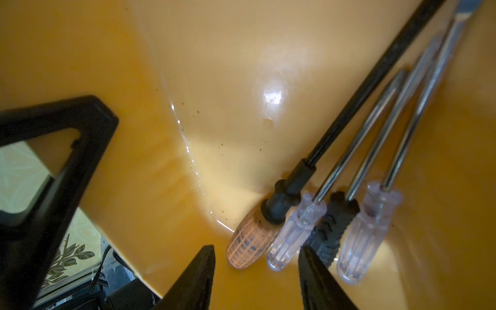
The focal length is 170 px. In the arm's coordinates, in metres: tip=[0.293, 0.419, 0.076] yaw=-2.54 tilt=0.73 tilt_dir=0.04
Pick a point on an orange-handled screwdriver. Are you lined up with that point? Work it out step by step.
Orange-handled screwdriver: at (249, 242)
Spot straight below the gripper: (272, 238)
Gap right in the picture ≈ -0.014 m
Gap up in the picture ≈ -0.004 m
Picture right, in the arm's axes = (cos(yaw), sin(yaw)) = (cos(-2.54), sin(-2.54)) = (-0.824, -0.566)
Picture up, in the arm's axes = (-sin(yaw), cos(yaw)) = (0.566, -0.824)
Move = gap right × picture right + gap up × picture up = -0.014 × (-0.824, -0.566) + (-0.004) × (0.566, -0.824) = (0.009, 0.011) m
New position = tip + move = (0.293, 0.419) + (0.009, 0.011) = (0.302, 0.430) m
Length of the move = √(0.009² + 0.011²) = 0.014 m
Lined up (within 0.02 m)? 0.014 < 0.02, so yes
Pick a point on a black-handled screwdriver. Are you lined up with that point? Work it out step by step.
Black-handled screwdriver: at (332, 222)
Spot straight below the gripper: (272, 238)
Gap right in the picture ≈ 0.032 m
Gap up in the picture ≈ 0.015 m
Picture right, in the arm's axes = (cos(yaw), sin(yaw)) = (cos(-2.54), sin(-2.54)) = (-0.824, -0.566)
Picture up, in the arm's axes = (-sin(yaw), cos(yaw)) = (0.566, -0.824)
Move = gap right × picture right + gap up × picture up = 0.032 × (-0.824, -0.566) + 0.015 × (0.566, -0.824) = (-0.018, -0.030) m
New position = tip + move = (0.293, 0.419) + (-0.018, -0.030) = (0.275, 0.389) m
Length of the move = √((-0.018)² + (-0.030)²) = 0.035 m
Lined up (within 0.02 m)? 0.035 ≥ 0.02, so no
